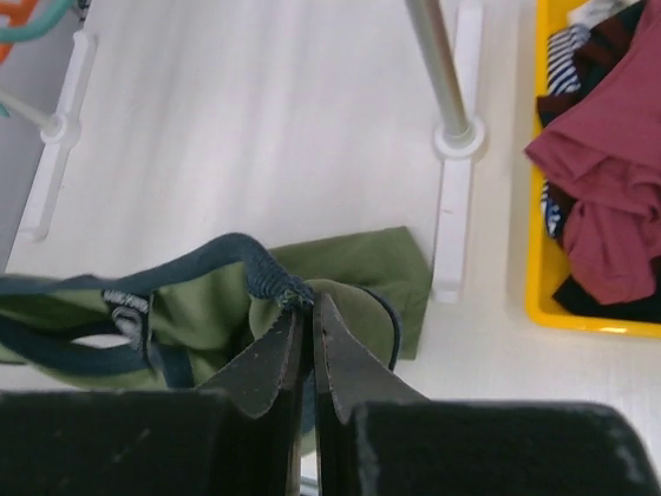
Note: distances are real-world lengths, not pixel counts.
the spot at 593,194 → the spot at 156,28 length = 69.9 cm
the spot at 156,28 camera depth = 74.9 cm
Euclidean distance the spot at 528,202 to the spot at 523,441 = 50.6 cm
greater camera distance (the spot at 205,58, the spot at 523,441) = the spot at 205,58
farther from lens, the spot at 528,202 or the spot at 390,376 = the spot at 528,202
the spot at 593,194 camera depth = 39.9 cm
